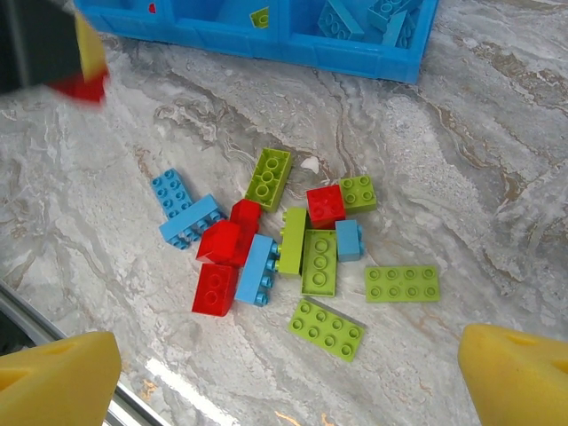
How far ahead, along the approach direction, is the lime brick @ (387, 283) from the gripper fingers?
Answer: 0.188 m
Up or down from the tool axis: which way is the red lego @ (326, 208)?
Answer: down
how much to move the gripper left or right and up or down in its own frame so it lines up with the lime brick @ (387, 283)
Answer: right 0.093 m; down 0.120 m
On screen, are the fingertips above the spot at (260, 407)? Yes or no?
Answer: yes
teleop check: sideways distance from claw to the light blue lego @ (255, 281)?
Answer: left 0.028 m
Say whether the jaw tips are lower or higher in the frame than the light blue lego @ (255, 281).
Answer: lower
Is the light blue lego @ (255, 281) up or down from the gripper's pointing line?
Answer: down
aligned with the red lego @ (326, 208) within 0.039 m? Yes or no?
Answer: no
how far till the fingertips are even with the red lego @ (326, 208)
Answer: 0.224 m
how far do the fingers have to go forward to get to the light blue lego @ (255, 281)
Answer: 0.190 m
